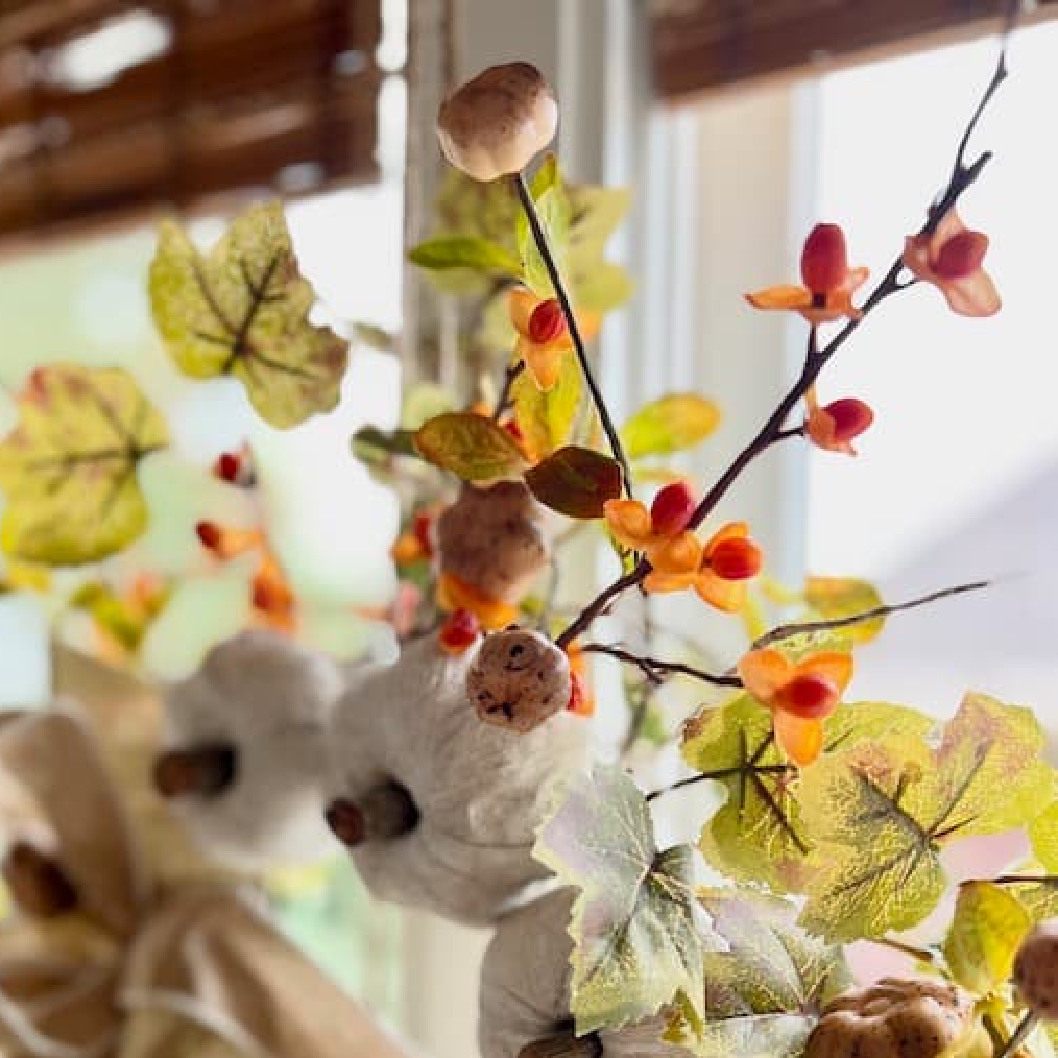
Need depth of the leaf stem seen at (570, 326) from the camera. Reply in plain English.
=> It's about 22.7 inches away.
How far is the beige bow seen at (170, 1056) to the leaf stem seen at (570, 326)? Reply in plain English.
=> Around 11.7 inches, point to point.
